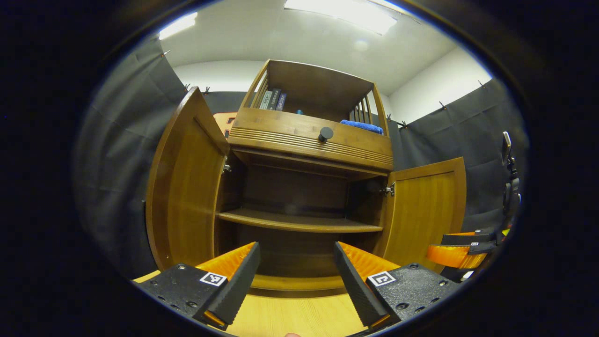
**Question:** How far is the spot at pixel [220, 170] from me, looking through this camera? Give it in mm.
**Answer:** Around 355 mm.

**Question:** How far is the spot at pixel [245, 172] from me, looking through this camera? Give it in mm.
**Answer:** Around 666 mm.

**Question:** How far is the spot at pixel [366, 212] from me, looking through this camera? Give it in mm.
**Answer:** Around 543 mm.

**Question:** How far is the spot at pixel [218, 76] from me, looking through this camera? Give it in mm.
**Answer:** Around 1344 mm.

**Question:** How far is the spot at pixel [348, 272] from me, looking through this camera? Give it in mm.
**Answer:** Around 83 mm.

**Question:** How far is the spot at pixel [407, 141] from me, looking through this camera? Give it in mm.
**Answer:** Around 1059 mm.

